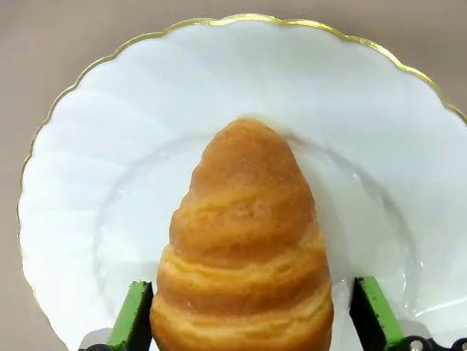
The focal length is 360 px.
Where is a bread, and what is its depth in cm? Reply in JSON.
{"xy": [245, 272], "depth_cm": 10.5}
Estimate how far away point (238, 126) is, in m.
0.111
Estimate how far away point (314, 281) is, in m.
0.110
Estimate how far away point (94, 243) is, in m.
0.147
